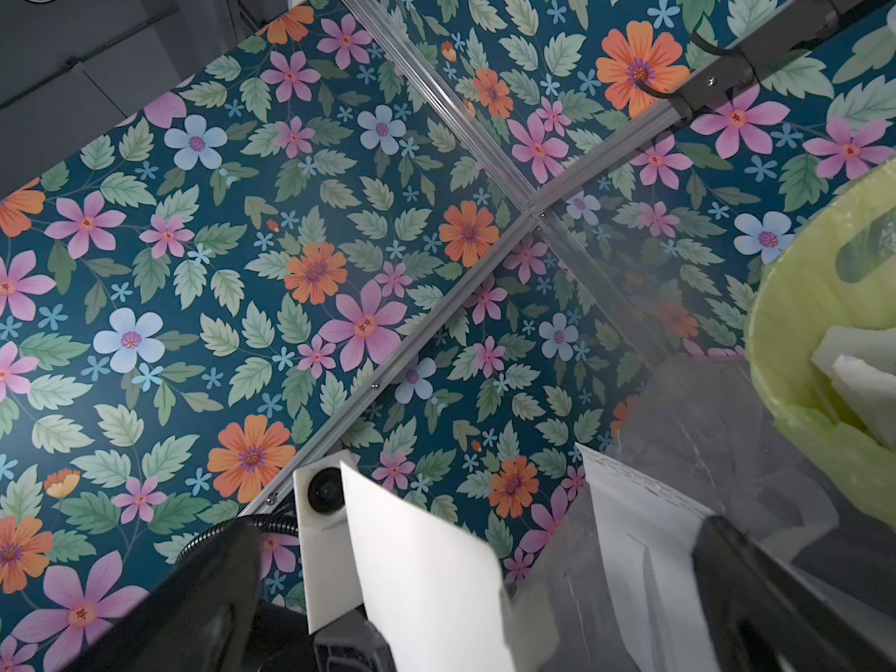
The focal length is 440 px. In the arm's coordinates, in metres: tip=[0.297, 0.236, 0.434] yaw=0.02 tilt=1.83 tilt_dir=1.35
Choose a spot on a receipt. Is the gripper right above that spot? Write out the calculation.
Receipt: pixel (427, 573)
Going straight down, the gripper lands at: (485, 560)
Gap right in the image ≈ -0.021 m
Gap up in the image ≈ 0.015 m (as if seen from straight overhead; perspective puts the point's pixel below the landing spot)
Image right, in the arm's axes = (cos(yaw), sin(yaw)) = (cos(0.02), sin(0.02)) = (1.000, 0.020)
Image up, in the arm's axes = (-sin(yaw), cos(yaw)) = (-0.020, 1.000)
Move = gap right · image right + gap up · image up = -0.021 · (1.000, 0.020) + 0.015 · (-0.020, 1.000) = (-0.021, 0.015) m
New position = tip + move = (0.297, 0.236) + (-0.021, 0.015) = (0.276, 0.251) m
Distance to move = √((-0.021)² + 0.015²) = 0.026 m
Lined up (within 0.02 m)? 0.026 ≥ 0.02, so no
